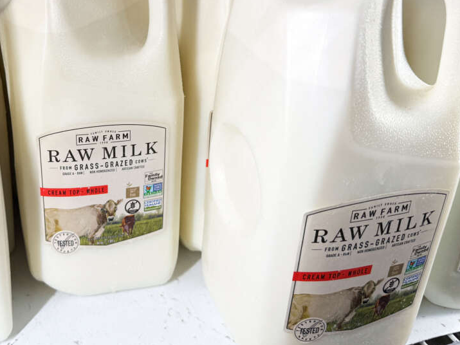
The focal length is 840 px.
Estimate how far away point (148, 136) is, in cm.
43.7
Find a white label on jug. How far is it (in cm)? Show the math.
Location: (361, 262)
Edge pixels: (287, 330), (439, 191)
Size in the image = sqrt((439 - 287)**2 + (330 - 191)**2) = 206 px
True size ~ 9.7 cm
Depth = focal length * true size / size in the image = 840 * 9.7 / 206 = 39.6 cm
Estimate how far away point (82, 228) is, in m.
0.45
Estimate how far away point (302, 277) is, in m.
0.40
